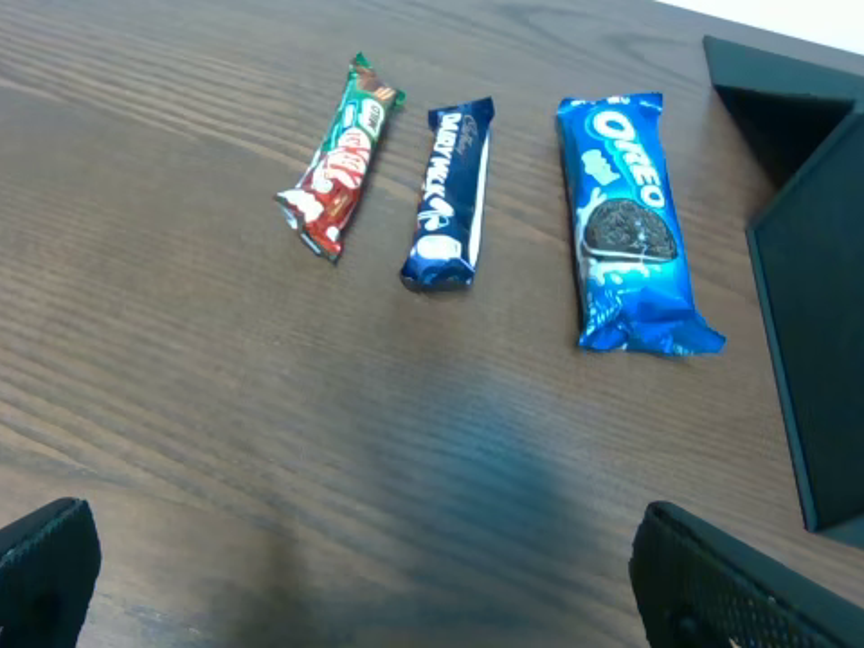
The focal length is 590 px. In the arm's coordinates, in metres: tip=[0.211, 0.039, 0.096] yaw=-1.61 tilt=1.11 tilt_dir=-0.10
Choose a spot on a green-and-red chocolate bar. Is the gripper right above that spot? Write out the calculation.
Green-and-red chocolate bar: pixel (317, 204)
Where the gripper would land: (309, 643)
Gap right in the image ≈ -0.009 m
Gap up in the image ≈ 0.173 m
Image right, in the arm's axes = (cos(yaw), sin(yaw)) = (cos(-1.61), sin(-1.61)) = (-0.039, -0.999)
Image up, in the arm's axes = (-sin(yaw), cos(yaw)) = (0.999, -0.039)
Move = gap right × image right + gap up × image up = -0.009 × (-0.039, -0.999) + 0.173 × (0.999, -0.039) = (0.173, 0.002) m
Goal = tip + move = (0.211, 0.039) + (0.173, 0.002) = (0.384, 0.041) m
Distance to move = √(0.173² + 0.002²) = 0.173 m
Lined up (within 0.02 m)? 0.173 ≥ 0.02, so no
